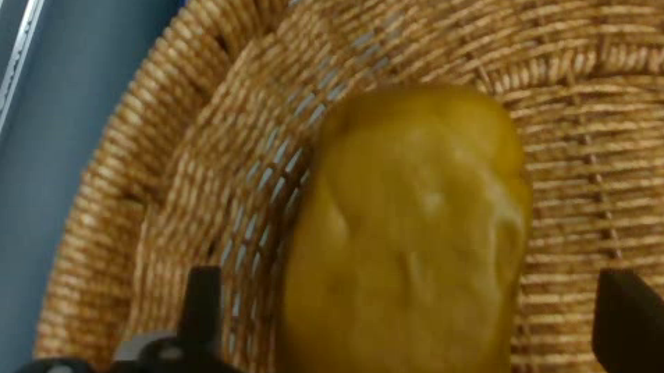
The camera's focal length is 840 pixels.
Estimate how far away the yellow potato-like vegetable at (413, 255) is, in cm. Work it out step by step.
Real size ≈ 5.1 cm
Opposite edges: (285, 244), (521, 266)
Size in the image = √((521 - 285)² + (266 - 244)²) = 237 px
Distance = focal length × real size / size in the image = 840 × 5.1 / 237 = 18.1 cm
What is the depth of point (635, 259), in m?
0.217
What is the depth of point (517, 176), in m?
0.186
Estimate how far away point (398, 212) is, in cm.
18.3
